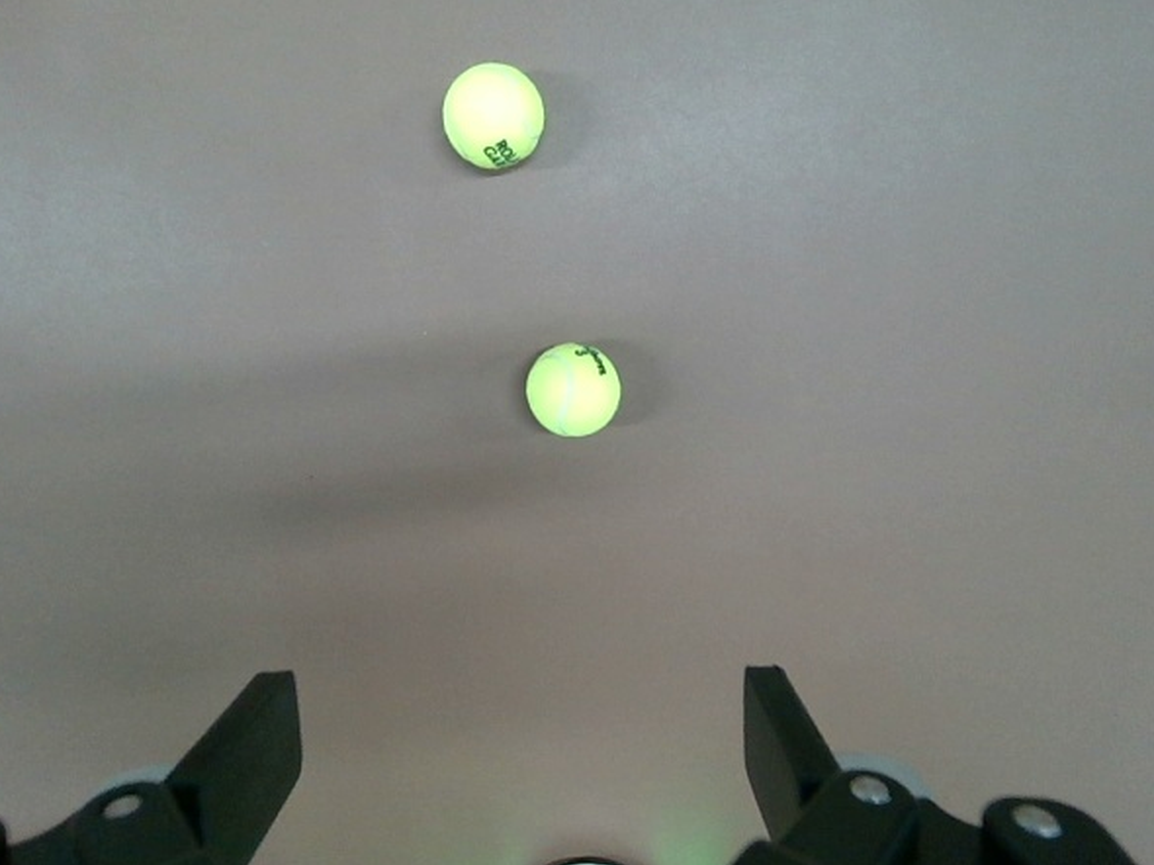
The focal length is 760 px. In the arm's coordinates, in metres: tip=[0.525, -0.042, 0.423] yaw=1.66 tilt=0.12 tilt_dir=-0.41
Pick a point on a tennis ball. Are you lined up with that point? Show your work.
Tennis ball: at (491, 110)
Spot straight below the gripper: (580, 376)
Error right in the picture ≈ -0.053 m
Error up in the picture ≈ 0.173 m
Picture right, in the arm's axes = (cos(yaw), sin(yaw)) = (cos(1.66), sin(1.66)) = (-0.089, 0.996)
Picture up, in the arm's axes = (-sin(yaw), cos(yaw)) = (-0.996, -0.089)
Move = error right × picture right + error up × picture up = -0.053 × (-0.089, 0.996) + 0.173 × (-0.996, -0.089) = (-0.168, -0.068) m
New position = tip + move = (0.525, -0.042) + (-0.168, -0.068) = (0.357, -0.110) m
Length of the move = √((-0.168)² + (-0.068)²) = 0.181 m
Lined up (within 0.02 m)? 0.181 ≥ 0.02, so no
